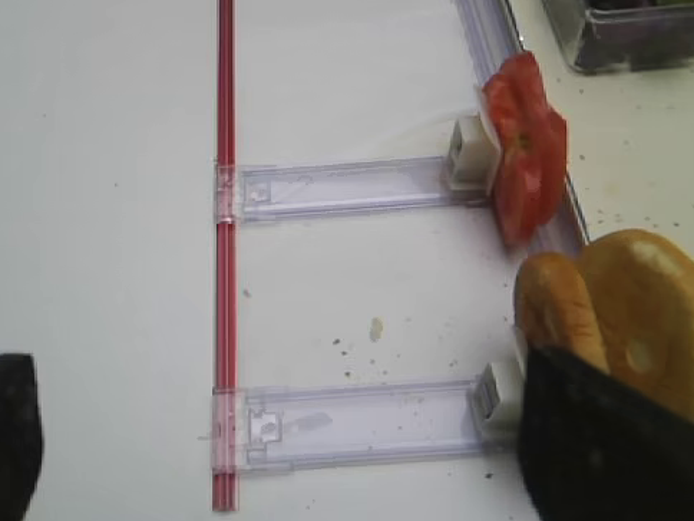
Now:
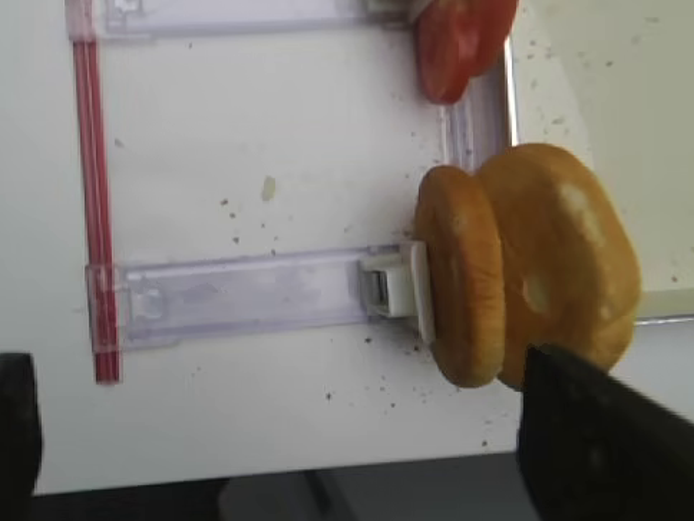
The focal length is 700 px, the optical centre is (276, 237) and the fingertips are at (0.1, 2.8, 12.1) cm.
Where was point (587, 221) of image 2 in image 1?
[661, 261]
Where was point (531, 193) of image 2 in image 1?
[610, 266]
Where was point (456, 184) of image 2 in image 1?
[539, 257]
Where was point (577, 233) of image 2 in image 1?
[655, 273]
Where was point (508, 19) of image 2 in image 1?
[562, 153]
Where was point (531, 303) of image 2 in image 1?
[636, 367]
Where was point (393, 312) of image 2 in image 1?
[503, 400]
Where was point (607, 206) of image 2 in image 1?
[679, 251]
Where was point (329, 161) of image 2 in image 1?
[429, 306]
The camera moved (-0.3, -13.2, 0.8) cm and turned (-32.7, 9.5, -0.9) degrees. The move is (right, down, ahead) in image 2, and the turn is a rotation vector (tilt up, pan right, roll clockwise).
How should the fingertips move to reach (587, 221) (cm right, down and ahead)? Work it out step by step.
Match in image 1: (661, 261)
Lens distortion: small
Corrected for the turn = (661, 261) rotated by (32.7, -9.5, 0.9) degrees = (567, -158)
Shift in y = -158 - 221 = -379 px
Pixels from centre = -158 - 237 = -395 px
Depth = (focal length · move down - pixels from centre · move ahead) / shift = (700 · (-13.2) - (-395) · 0.8) / (-379) = (-9240 - (-316)) / (-379) = -8924 / (-379) = 23.5 cm
Right of the camera = (x - centre x) · depth / focal length = (587 - 276) · 23.5 / 700 = 10.4 cm
Down from the camera = (y - centre y) · depth / focal length = (221 - 237) · 23.5 / 700 = -0.5 cm
Offset = (right, down, depth) - fingertips = (10.4, -0.5, 23.5) - (0.1, 2.8, 12.1) = (10.3, -3.3, 11.4) cm
Between the fingers? no
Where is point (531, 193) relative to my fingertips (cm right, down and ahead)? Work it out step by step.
Match in image 1: (610, 266)
Lens distortion: small
Corrected for the turn = (610, 266) rotated by (32.7, -9.5, 0.9) degrees = (515, -155)
Shift in y = -155 - 193 = -348 px
Pixels from centre = -155 - 237 = -392 px
Depth = (focal length · move down - pixels from centre · move ahead) / shift = (700 · (-13.2) - (-392) · 0.8) / (-348) = (-9240 - (-313.6)) / (-348) = -8926.4 / (-348) = 25.7 cm
Right of the camera = (x - centre x) · depth / focal length = (531 - 276) · 25.7 / 700 = 9.4 cm
Down from the camera = (y - centre y) · depth / focal length = (193 - 237) · 25.7 / 700 = -1.6 cm
Offset = (right, down, depth) - fingertips = (9.4, -1.6, 25.7) - (0.1, 2.8, 12.1) = (9.3, -4.4, 13.6) cm
Between the fingers? no
